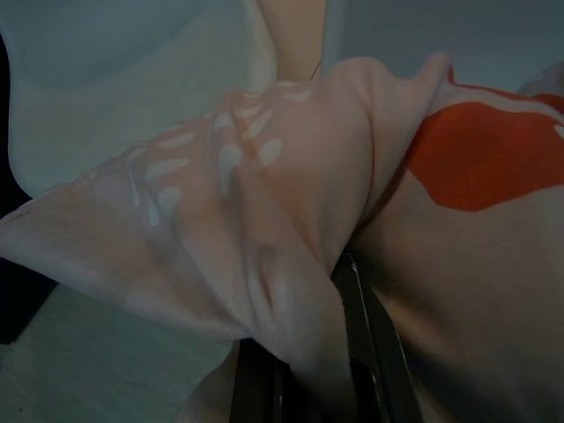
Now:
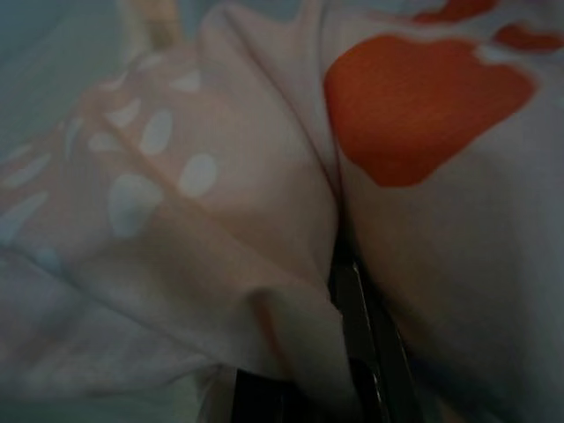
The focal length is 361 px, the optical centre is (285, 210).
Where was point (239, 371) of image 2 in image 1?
on the gripper
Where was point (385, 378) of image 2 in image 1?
on the gripper
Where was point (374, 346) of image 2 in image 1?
on the gripper
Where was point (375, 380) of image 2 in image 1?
on the gripper
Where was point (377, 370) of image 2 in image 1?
on the gripper
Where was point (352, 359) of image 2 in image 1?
on the gripper
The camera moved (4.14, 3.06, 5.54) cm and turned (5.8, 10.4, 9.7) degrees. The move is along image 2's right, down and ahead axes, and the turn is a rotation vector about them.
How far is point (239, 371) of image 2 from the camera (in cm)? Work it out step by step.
Same point in image 1: it moves with the camera, so can't triangulate
Estimated depth: about 6.2 cm
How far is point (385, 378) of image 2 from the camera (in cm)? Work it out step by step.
Same point in image 1: it moves with the camera, so can't triangulate
Estimated depth: about 6.1 cm
